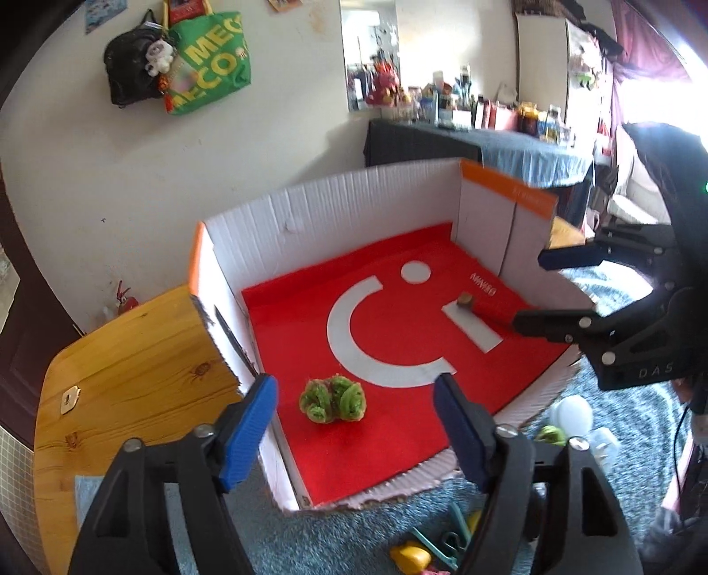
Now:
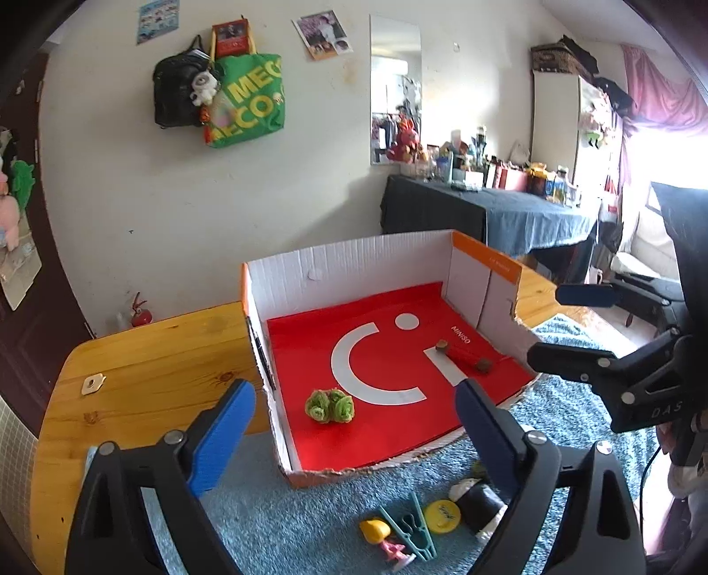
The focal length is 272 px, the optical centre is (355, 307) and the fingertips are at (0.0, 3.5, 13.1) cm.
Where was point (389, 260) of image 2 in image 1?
[386, 199]
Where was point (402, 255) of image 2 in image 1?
[402, 192]
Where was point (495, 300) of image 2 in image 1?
[522, 239]
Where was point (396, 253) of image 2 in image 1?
[394, 189]
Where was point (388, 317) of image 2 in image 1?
[392, 269]
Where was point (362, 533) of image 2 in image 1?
[395, 564]
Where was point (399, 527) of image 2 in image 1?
[440, 551]
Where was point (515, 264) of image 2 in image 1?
[547, 194]
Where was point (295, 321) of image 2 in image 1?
[277, 287]
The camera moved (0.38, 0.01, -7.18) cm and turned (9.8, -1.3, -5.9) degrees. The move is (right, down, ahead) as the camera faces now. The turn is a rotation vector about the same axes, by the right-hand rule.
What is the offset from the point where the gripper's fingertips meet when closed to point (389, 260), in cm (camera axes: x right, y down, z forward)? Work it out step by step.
Same point in image 1: (386, 199)
Lens distortion: too large to triangulate
Depth by eye ≈ 34.5 cm
Right of the camera = (x - centre x) × depth / focal length = (389 - 355) × 34.5 / 272 = 4.3 cm
Down from the camera = (y - centre y) × depth / focal length = (260 - 307) × 34.5 / 272 = -6.0 cm
From the fingertips = (right, down, depth) - fingertips = (4.3, -6.0, 34.5) - (0.0, 3.5, 13.1) = (4.3, -9.5, 21.4) cm
Is that point where the fingertips would close? no
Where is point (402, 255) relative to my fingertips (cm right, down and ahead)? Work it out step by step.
Same point in image 1: (402, 192)
Lens distortion: too large to triangulate
Depth by eye ≈ 34.7 cm
Right of the camera ≈ 6.2 cm
Down from the camera ≈ -6.8 cm
From the fingertips = (right, down, depth) - fingertips = (6.2, -6.8, 34.7) - (0.0, 3.5, 13.1) = (6.2, -10.3, 21.6) cm
Is that point where the fingertips would close? no
